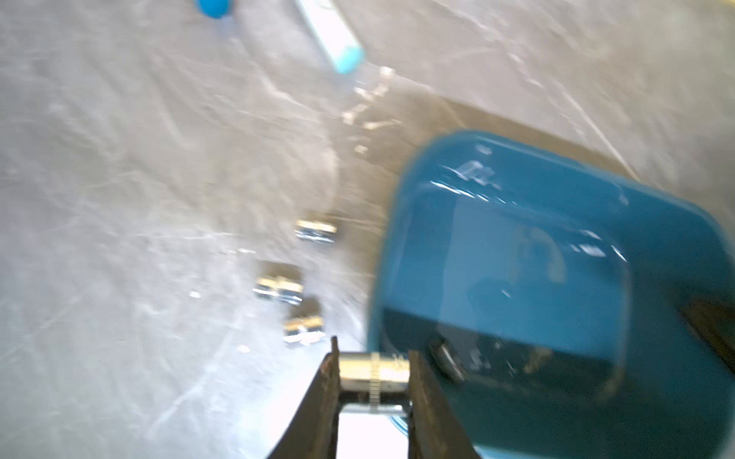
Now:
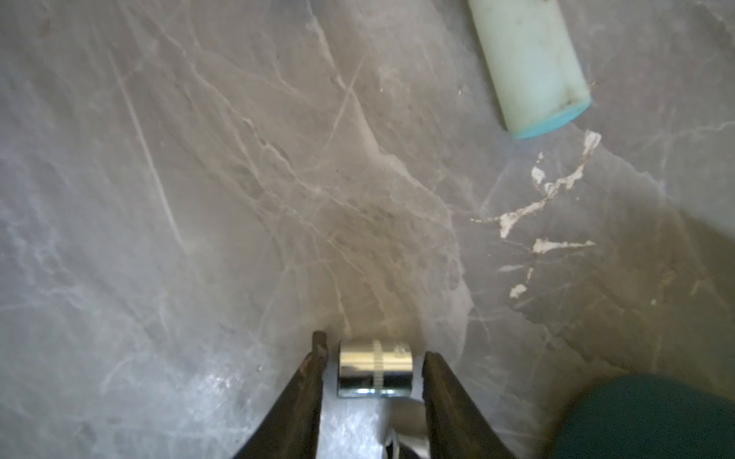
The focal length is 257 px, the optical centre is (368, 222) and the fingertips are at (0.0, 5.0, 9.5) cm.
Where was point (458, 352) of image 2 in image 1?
[332, 183]
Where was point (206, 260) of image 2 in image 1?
[195, 151]
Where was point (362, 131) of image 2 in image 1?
[265, 83]
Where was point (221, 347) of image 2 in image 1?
[208, 193]
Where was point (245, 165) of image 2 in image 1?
[209, 105]
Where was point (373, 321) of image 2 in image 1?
[285, 172]
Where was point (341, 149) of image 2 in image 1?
[256, 92]
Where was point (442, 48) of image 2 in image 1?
[301, 40]
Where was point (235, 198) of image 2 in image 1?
[207, 121]
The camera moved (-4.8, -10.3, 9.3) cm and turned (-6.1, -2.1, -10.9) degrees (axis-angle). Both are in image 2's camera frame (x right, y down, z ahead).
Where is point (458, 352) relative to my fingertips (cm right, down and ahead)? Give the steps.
Same point in image 1: (332, 183)
Lens distortion: small
With the camera's turn undone = (332, 183) rotated by (6.1, 2.1, 10.9) degrees = (352, 149)
Shift in y = 149 - 352 = -203 px
Pixels from centre = 149 - 222 = -73 px
Depth = (focal length * move down - pixels from centre * move ahead) / shift = (257 * (-10.3) - (-73) * 9.3) / (-203) = (-2647.1 - (-678.9)) / (-203) = -1968.2 / (-203) = 9.7 cm
Right of the camera: about 3.4 cm
Down from the camera: about 4.6 cm
Offset = (right, down, depth) - fingertips = (3.4, 4.6, 9.7) - (0.0, 5.0, 9.5) = (3.4, -0.4, 0.2) cm
Between the fingers? maybe
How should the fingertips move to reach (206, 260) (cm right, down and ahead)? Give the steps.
Same point in image 1: (195, 151)
Lens distortion: small
With the camera's turn undone = (195, 151) rotated by (6.1, 2.1, 10.9) degrees = (221, 91)
Shift in y = 91 - 260 = -169 px
Pixels from centre = 91 - 222 = -131 px
Depth = (focal length * move down - pixels from centre * move ahead) / shift = (257 * (-10.3) - (-131) * 9.3) / (-169) = (-2647.1 - (-1218.3)) / (-169) = -1428.8 / (-169) = 8.5 cm
Right of the camera = (x - centre x) * depth / focal length = (206 - 368) * 8.5 / 257 = -5.4 cm
Down from the camera = (y - centre y) * depth / focal length = (260 - 222) * 8.5 / 257 = 1.3 cm
Offset = (right, down, depth) - fingertips = (-5.4, 1.3, 8.5) - (0.0, 5.0, 9.5) = (-5.4, -3.7, -1.0) cm
Between the fingers? no
